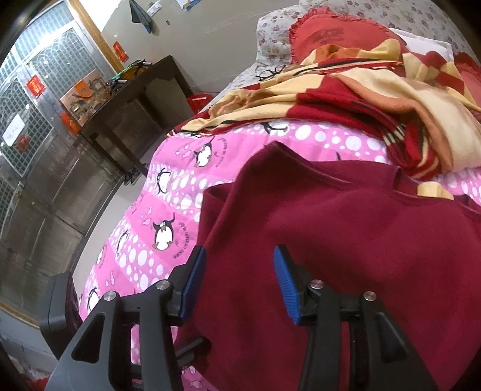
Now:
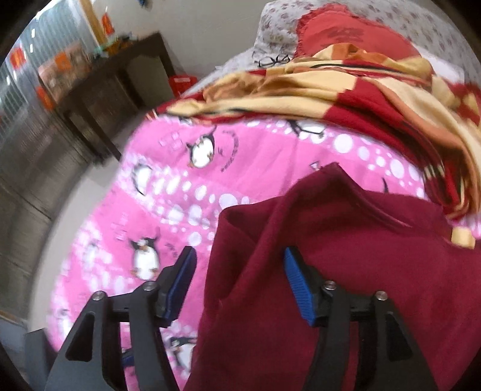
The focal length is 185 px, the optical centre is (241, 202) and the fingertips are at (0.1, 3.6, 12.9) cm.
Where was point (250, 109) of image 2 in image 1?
[235, 120]
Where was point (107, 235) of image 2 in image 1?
[136, 224]
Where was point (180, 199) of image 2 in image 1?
[189, 190]
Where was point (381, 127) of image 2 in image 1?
[338, 113]
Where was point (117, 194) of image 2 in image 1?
[144, 196]
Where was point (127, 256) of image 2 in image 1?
[150, 235]
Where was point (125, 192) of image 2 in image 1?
[151, 193]
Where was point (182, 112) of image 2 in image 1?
[192, 129]
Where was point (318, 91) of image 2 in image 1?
[285, 96]
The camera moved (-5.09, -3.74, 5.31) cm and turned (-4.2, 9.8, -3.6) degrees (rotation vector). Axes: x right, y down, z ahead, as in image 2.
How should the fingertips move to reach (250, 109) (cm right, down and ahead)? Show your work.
Match in image 1: (235, 120)
Lens distortion: small
With the camera's turn undone = (235, 120) rotated by (4.2, -9.8, 3.6) degrees = (208, 100)
Parallax in x = 208 − 250 = -42 px
Pixels from centre = 208 − 241 = -33 px
Depth = (focal length × move right − pixels from centre × move ahead) / parallax = (185 × (-5.09) − (-33) × 5.31) / (-42) = (-941.65 − (-175.23)) / (-42) = -766.42 / (-42) = 18.2 cm
Right of the camera ≈ 1.0 cm
Down from the camera ≈ -10.0 cm
Offset = (right, down, depth) − fingertips = (1.0, -10.0, 18.2) − (0.1, 3.6, 12.9) = (0.9, -13.6, 5.3) cm
Is that point where the fingertips would close? no
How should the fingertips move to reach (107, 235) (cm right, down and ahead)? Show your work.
Match in image 1: (136, 224)
Lens distortion: too large to triangulate
Estimated depth ≈ 19.0 cm
Right of the camera ≈ -17.1 cm
Down from the camera ≈ 4.3 cm
Offset = (right, down, depth) − fingertips = (-17.1, 4.3, 19.0) − (0.1, 3.6, 12.9) = (-17.2, 0.7, 6.1) cm
Is that point where the fingertips would close? no
